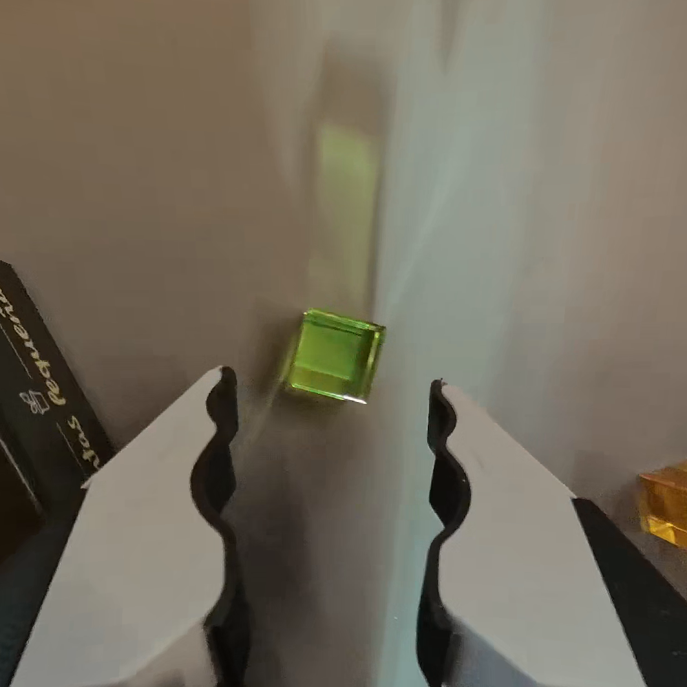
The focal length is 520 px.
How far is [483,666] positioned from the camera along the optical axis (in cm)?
6.1

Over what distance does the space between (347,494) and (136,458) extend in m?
0.098

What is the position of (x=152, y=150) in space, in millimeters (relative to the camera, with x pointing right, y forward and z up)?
(-60, 176, 57)

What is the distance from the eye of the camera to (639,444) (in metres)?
0.196

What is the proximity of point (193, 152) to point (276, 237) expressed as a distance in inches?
1.41

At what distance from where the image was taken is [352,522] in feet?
0.592

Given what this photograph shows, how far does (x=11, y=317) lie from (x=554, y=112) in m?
0.184

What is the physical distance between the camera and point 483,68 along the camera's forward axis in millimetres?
192

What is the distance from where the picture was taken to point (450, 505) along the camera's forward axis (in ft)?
0.330

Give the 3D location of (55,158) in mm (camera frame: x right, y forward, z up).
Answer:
(-89, 172, 54)

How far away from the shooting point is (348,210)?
0.605ft

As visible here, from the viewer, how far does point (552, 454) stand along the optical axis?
19.1cm

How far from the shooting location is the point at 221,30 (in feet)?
0.593

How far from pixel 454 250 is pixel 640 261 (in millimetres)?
71

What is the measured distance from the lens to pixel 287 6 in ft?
0.603

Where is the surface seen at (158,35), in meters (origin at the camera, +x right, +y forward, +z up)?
(-0.057, 0.178, 0.090)
